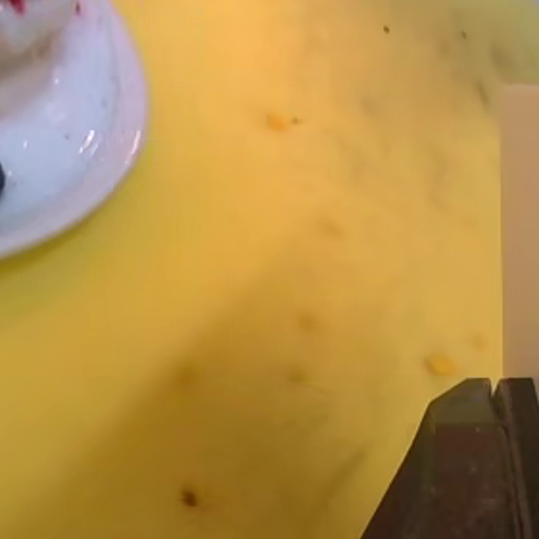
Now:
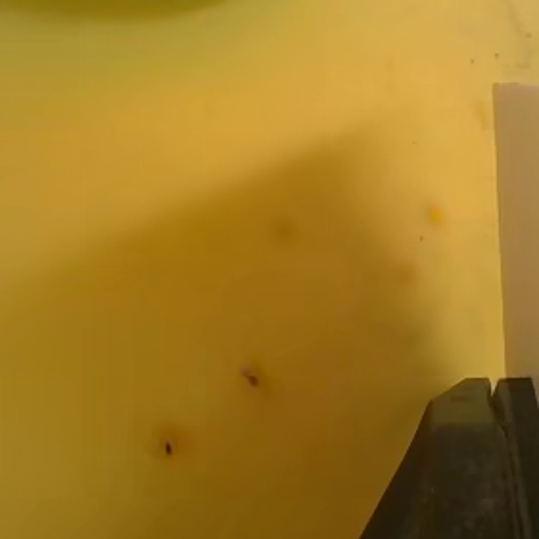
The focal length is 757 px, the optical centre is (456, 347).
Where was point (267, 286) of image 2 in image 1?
[179, 428]
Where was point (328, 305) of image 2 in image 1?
[234, 425]
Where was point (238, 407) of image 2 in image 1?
[180, 525]
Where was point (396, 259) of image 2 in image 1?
[283, 370]
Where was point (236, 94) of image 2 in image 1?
[114, 294]
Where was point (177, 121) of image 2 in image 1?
[72, 332]
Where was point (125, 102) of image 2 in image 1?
[28, 333]
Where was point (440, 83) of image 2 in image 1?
[284, 219]
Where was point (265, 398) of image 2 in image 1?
[200, 511]
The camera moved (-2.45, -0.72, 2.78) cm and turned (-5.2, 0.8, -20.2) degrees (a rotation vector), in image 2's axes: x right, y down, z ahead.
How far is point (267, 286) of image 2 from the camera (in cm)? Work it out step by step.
Match in image 1: (179, 428)
Lens distortion: small
With the camera's turn undone = (179, 428) rotated by (5.2, -0.8, 20.2) degrees = (168, 258)
Disparity in x = 168 − 267 = -99 px
Pixels from centre = 168 − 456 = -288 px
Depth = (focal length × move right − pixels from centre × move ahead) / disparity = (757 × (-2.45) − (-288) × 2.78) / (-99) = (-1854.65 − (-800.64)) / (-99) = -1054.01 / (-99) = 10.6 cm
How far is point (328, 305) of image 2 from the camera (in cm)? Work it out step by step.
Match in image 1: (234, 425)
Lens distortion: small
With the camera's turn undone = (234, 425) rotated by (5.2, -0.8, 20.2) degrees = (221, 274)
Disparity in x = 221 − 328 = -107 px
Pixels from centre = 221 − 456 = -235 px
Depth = (focal length × move right − pixels from centre × move ahead) / disparity = (757 × (-2.45) − (-235) × 2.78) / (-107) = (-1854.65 − (-653.3)) / (-107) = -1201.35 / (-107) = 11.2 cm
